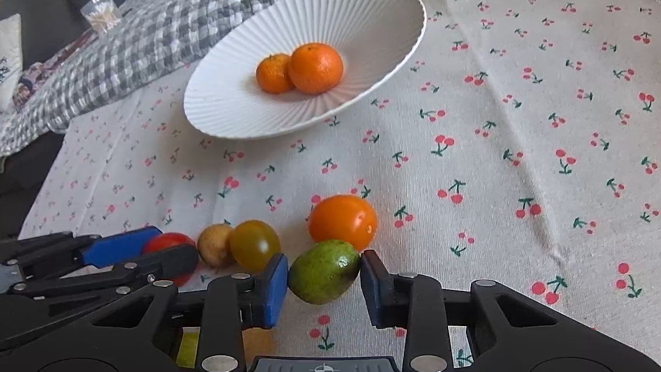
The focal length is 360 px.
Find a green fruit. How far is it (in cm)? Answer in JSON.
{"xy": [323, 272], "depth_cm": 12.9}
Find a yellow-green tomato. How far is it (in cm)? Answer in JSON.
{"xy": [254, 241], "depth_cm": 19.4}
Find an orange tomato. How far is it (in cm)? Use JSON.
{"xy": [347, 218], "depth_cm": 17.9}
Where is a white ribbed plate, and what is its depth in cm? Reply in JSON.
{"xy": [373, 24], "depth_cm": 28.8}
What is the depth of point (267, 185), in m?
0.25
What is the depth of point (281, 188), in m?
0.24
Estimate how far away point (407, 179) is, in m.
0.20
